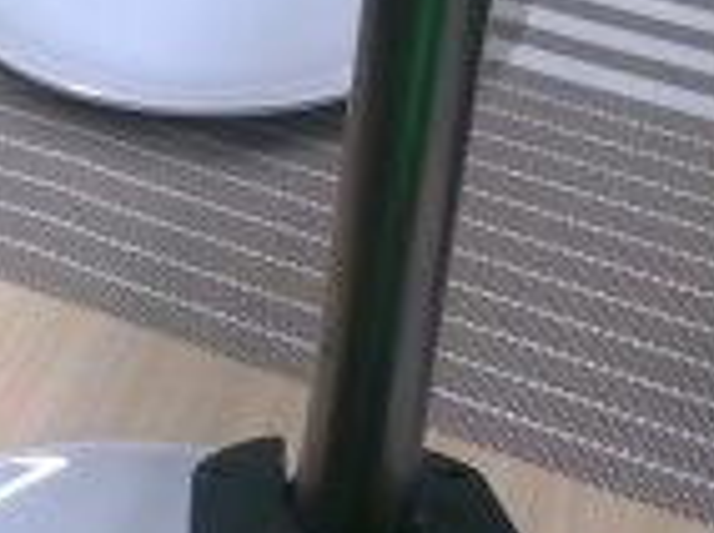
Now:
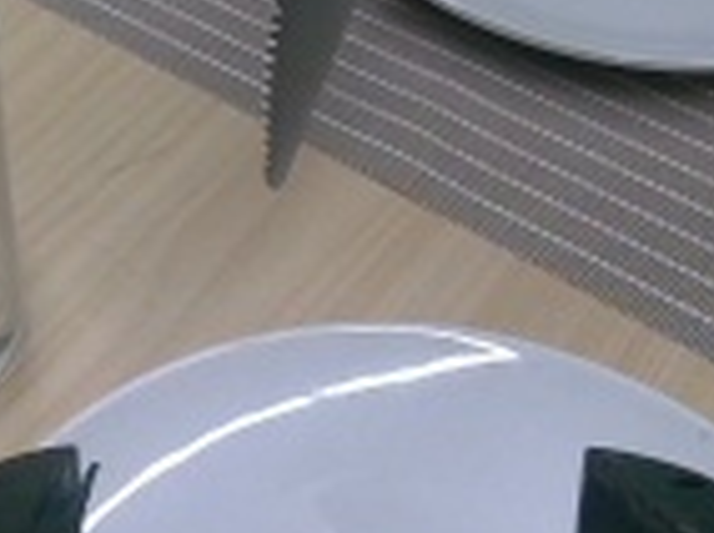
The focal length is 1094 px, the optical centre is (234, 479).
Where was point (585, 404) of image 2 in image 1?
hidden
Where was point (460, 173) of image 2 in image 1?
[93, 255]
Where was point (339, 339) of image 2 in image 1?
out of view
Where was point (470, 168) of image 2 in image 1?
[103, 247]
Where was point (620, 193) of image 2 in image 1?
[253, 244]
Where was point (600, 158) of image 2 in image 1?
[230, 210]
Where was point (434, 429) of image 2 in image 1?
out of view
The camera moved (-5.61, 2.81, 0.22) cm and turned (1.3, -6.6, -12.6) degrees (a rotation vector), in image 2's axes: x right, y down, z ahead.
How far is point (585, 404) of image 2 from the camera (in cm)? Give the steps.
Match in image 1: hidden, so can't triangulate
Estimated depth ≈ 24.9 cm
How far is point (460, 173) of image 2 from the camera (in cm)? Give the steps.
Match in image 1: (93, 255)
Lens distortion: small
Corrected for the turn = (93, 255) rotated by (-1.3, 6.6, 12.6) degrees = (268, 270)
Shift in x = 268 − 460 = -192 px
Pixels from centre = 268 − 234 = 34 px
Depth = (focal length × move right − pixels from centre × move ahead) / shift = (1094 × (-5.61) − 34 × 0.22) / (-192) = (-6137.34 − 7.48) / (-192) = -6144.82 / (-192) = 32.0 cm
